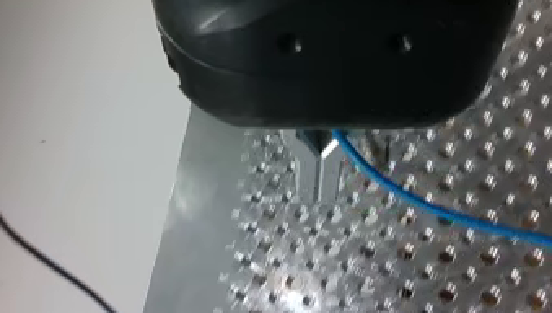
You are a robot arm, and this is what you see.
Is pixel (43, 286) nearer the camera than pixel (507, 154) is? nope
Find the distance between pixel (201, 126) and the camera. 13.5 inches
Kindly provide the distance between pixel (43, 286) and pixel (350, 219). 8.4 inches
